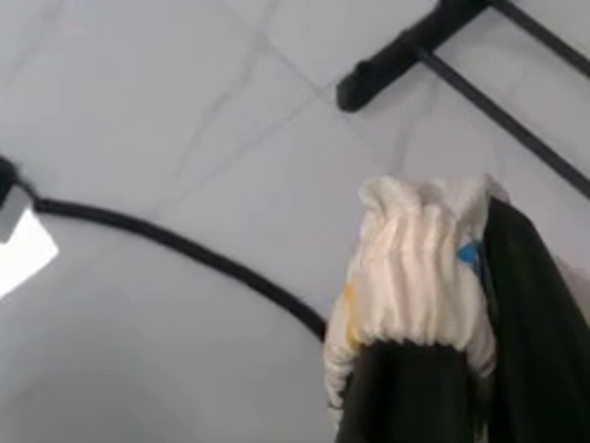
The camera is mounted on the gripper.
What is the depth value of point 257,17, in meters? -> 1.185 m
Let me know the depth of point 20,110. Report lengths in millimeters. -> 1177 mm
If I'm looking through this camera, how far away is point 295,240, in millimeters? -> 1011 mm
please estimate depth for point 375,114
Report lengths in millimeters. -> 1071 mm
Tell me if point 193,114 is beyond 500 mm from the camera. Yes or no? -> yes
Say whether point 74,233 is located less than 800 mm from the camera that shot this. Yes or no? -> no
